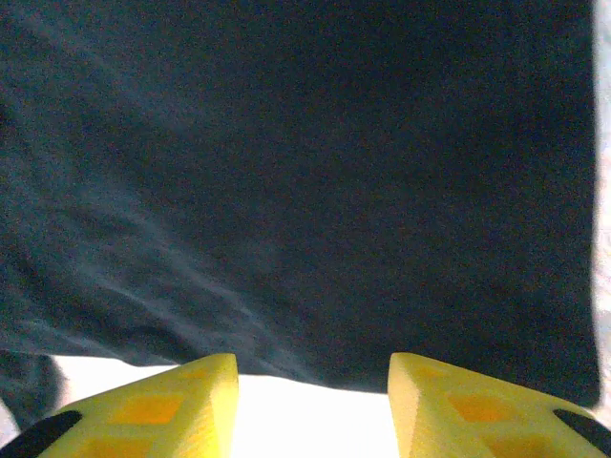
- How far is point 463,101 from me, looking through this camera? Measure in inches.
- Looks like 5.2 inches.
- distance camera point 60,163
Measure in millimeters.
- 234 millimeters from the camera.
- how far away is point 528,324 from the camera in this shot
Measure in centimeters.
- Depth: 14.6 centimeters.
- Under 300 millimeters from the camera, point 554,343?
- yes
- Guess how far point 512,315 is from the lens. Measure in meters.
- Estimated at 0.147 meters.
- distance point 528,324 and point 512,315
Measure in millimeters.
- About 7 millimeters, straight-line.
